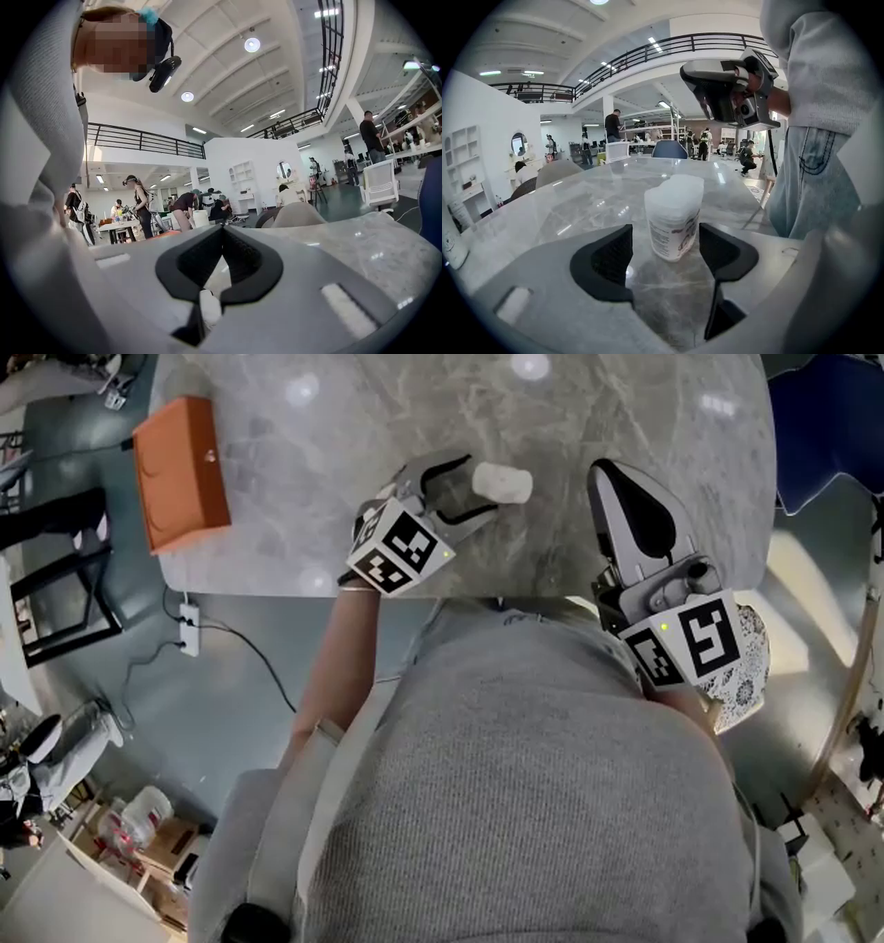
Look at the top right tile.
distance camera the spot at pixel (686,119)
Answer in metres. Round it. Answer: 5.7 meters.
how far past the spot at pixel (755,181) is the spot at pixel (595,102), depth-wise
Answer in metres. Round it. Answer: 0.9 meters.
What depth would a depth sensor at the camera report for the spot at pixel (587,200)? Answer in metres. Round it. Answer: 0.2 meters.
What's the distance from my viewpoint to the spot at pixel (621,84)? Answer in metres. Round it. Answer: 2.3 meters.
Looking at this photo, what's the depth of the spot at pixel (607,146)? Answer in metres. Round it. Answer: 1.6 meters.
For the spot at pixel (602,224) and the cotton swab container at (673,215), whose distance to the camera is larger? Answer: The spot at pixel (602,224).
